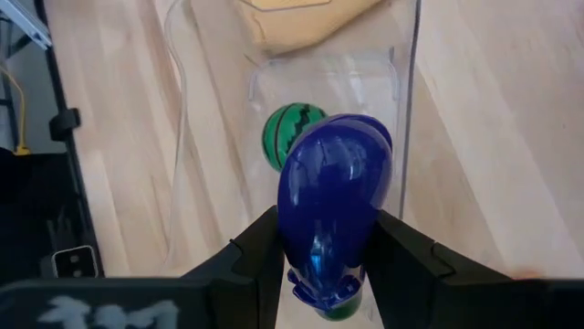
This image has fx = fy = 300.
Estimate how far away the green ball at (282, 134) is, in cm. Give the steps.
Actual span: about 5.2 cm
Edges: (265, 155), (308, 104)
Span in pixels = sqrt((308 - 265)^2 + (155 - 104)^2) = 67 px
Distance = focal length * actual span / span in pixels = 300 * 5.2 / 67 = 23.3 cm
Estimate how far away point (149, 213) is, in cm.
34.1
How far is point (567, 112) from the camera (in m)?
0.210
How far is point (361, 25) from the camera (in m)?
0.262
